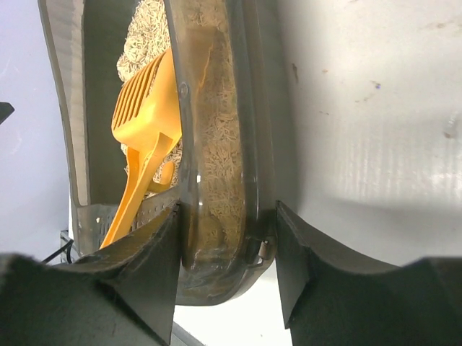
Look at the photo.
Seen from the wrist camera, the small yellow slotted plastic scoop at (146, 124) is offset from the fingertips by 5.4 centimetres left.
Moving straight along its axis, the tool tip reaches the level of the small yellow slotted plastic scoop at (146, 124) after 5.8 centimetres.
